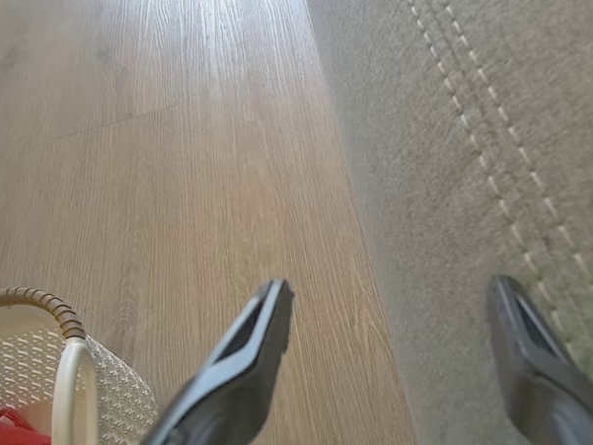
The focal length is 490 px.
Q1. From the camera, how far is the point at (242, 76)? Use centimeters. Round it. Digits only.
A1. 68

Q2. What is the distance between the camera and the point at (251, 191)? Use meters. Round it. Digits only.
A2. 0.56

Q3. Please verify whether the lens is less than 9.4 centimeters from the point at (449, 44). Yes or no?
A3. No.

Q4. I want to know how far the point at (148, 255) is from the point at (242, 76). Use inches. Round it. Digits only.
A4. 11

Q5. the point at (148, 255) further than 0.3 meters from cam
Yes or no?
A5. Yes.

